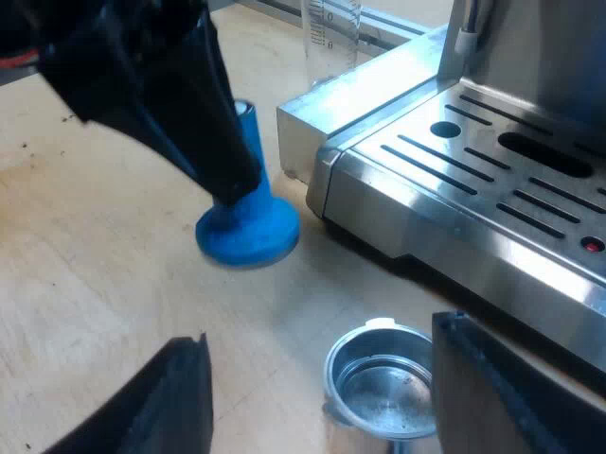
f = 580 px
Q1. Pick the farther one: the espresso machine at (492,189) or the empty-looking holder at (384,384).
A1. The espresso machine.

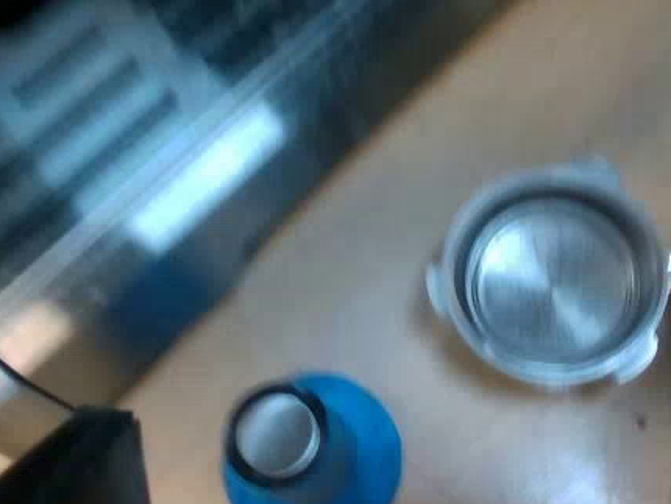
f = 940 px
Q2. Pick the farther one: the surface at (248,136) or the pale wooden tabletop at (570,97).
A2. The pale wooden tabletop at (570,97).

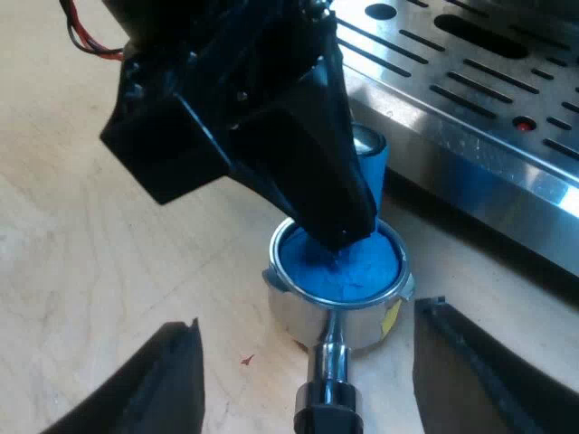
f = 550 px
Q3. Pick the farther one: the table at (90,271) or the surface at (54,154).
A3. The surface at (54,154).

